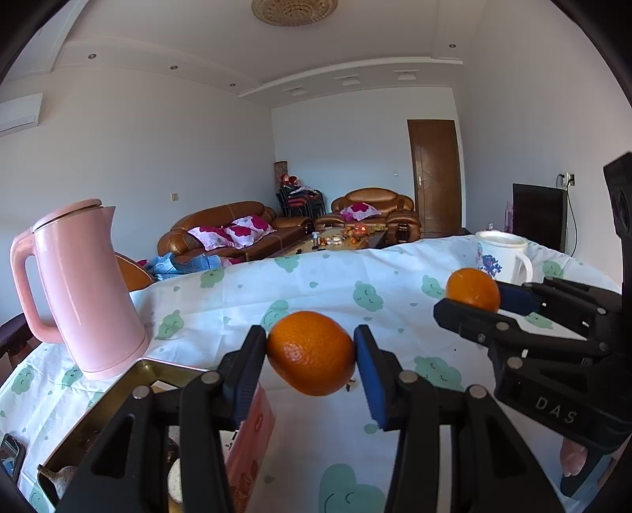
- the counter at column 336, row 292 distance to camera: 15 in
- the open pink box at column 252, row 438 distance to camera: 5 in
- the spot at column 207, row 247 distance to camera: 87 in
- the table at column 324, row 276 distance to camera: 15 in
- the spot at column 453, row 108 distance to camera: 116 in
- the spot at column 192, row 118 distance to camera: 99 in
